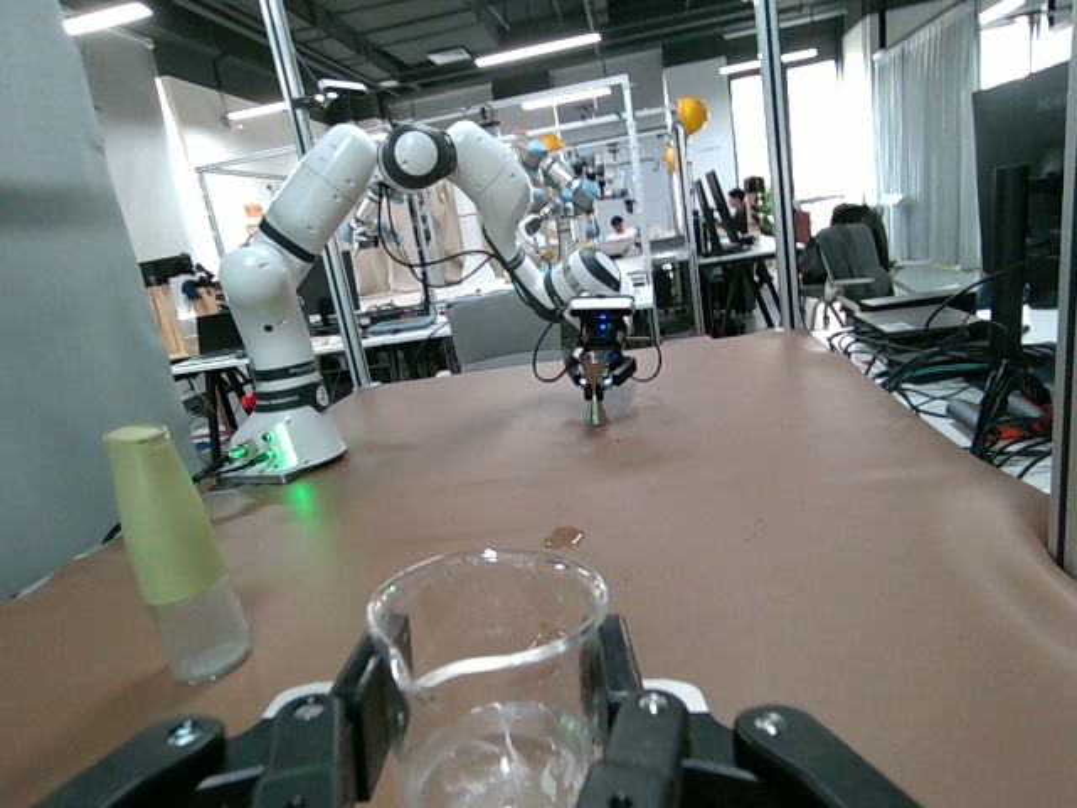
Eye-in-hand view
nearest pick (the bottle, the cup at (488,635)) ... cup
3D dist the cup at (488,635) to the bottle at (170,537) (mm) ... 504
